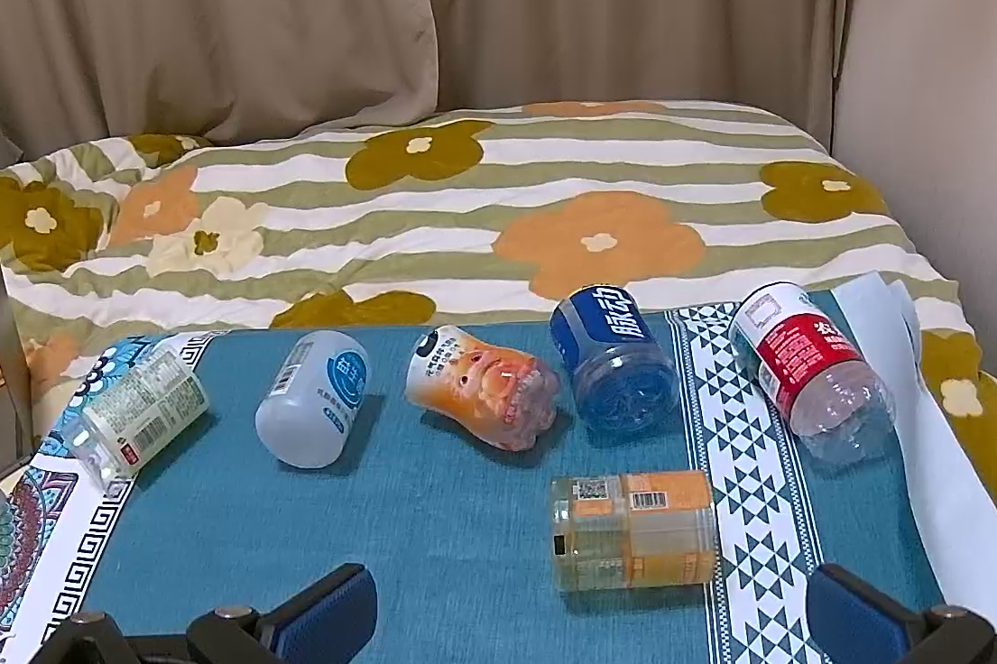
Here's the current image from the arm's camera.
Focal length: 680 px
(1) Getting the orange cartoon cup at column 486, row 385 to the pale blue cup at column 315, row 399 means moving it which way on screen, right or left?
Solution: left
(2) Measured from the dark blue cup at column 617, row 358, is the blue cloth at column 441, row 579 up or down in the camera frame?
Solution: down
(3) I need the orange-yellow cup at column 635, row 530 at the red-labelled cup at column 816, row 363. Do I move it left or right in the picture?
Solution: right
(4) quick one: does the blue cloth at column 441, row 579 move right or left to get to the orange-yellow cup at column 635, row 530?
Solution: right
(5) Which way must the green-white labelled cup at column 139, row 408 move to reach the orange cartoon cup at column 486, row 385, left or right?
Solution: right
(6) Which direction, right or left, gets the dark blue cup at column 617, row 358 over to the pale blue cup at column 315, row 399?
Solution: left
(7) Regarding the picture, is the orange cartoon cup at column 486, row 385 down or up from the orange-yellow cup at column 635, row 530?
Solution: up
